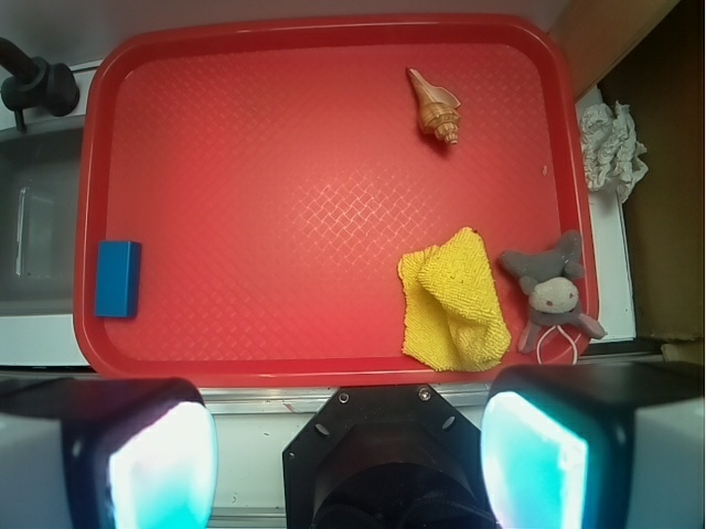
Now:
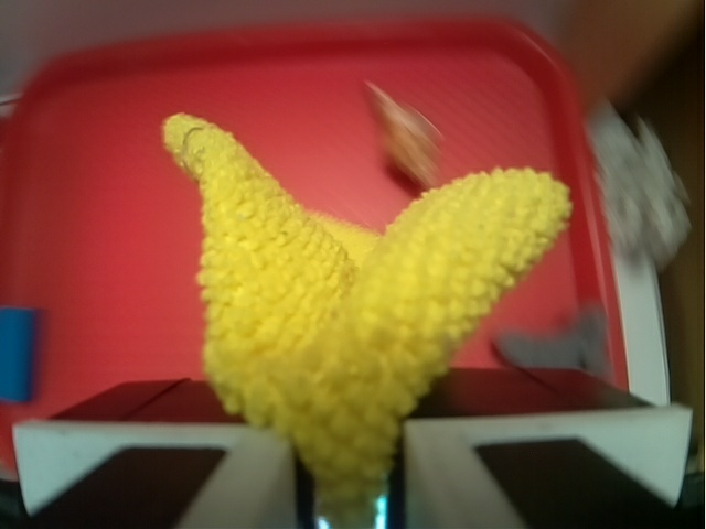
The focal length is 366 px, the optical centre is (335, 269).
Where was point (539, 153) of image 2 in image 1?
[537, 121]
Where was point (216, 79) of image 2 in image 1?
[280, 59]
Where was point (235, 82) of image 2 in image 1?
[296, 61]
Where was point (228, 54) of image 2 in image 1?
[290, 38]
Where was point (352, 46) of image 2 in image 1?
[389, 33]
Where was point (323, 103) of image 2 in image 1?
[367, 79]
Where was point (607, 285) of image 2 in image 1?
[584, 220]
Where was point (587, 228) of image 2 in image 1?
[570, 178]
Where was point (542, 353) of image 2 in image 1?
[534, 266]
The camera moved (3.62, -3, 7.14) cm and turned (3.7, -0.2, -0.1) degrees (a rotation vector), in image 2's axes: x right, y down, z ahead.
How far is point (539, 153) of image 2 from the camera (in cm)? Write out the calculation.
Match in image 1: (537, 121)
Lens distortion: too large to triangulate
Estimated depth ≈ 23.1 cm
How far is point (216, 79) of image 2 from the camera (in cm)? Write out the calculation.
Match in image 1: (280, 59)
Lens distortion: small
Without the rotation = (280, 59) rotated by (-3.7, 0.2, 0.1) degrees = (283, 89)
Shift in x = 283 − 216 = 67 px
Pixels from centre = 283 − 335 = -52 px
Depth = (focal length × move right − pixels from centre × move ahead) ÷ shift = (366 × 3.62 − (-52) × 7.14) ÷ 67 = (1324.92 − (-371.28)) ÷ 67 = 1696.2 ÷ 67 = 25.3 cm
